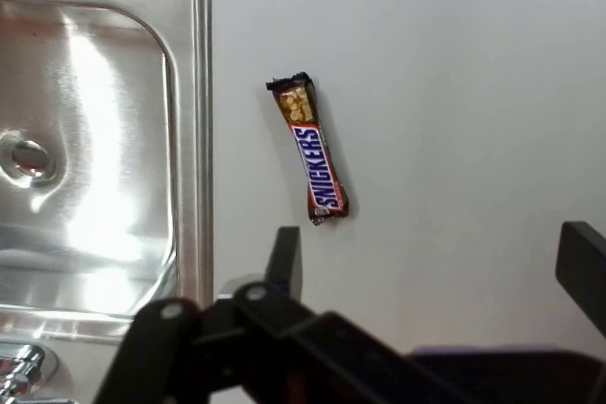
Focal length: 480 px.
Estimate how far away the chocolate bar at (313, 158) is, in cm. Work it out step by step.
Real size ≈ 12.2 cm
Edge pixels: (287, 78), (333, 217)
Size in pixels = √((333 - 287)² + (217 - 78)²) = 146 px
Depth = focal length × real size / size in pixels = 480 × 12.2 / 146 = 40.1 cm
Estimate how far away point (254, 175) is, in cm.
42.9
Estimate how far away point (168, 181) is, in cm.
52.6
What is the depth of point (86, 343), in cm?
50.7
